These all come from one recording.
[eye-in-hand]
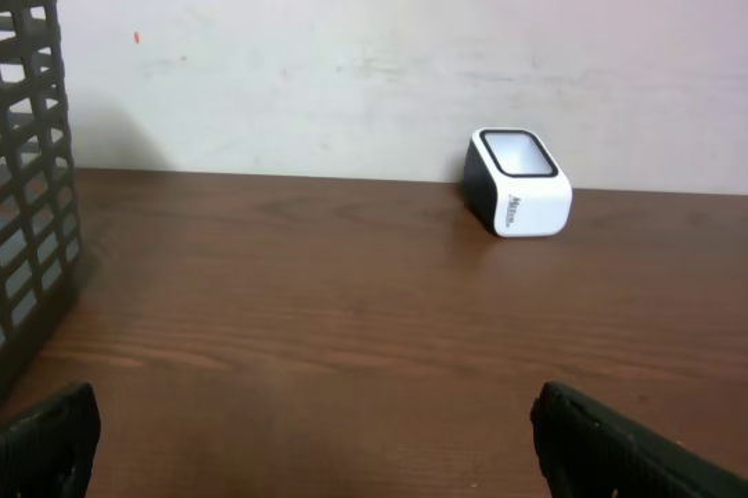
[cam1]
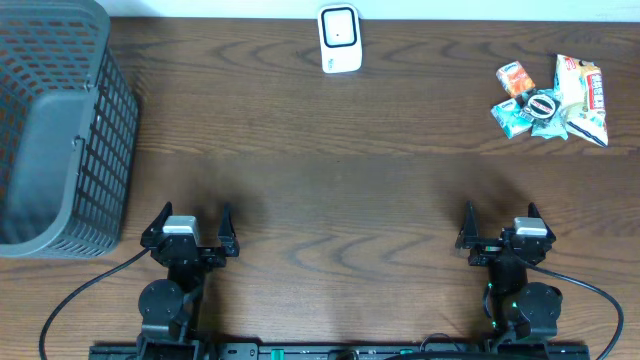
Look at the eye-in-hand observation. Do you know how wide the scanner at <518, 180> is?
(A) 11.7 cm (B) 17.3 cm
(A) 11.7 cm
